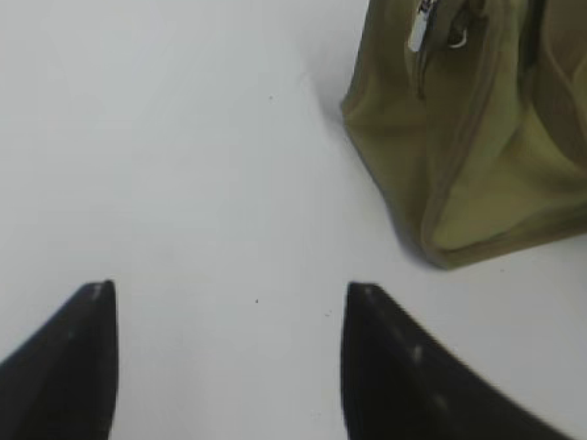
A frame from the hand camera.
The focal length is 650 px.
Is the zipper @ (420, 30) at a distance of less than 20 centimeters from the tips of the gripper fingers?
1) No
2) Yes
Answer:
1
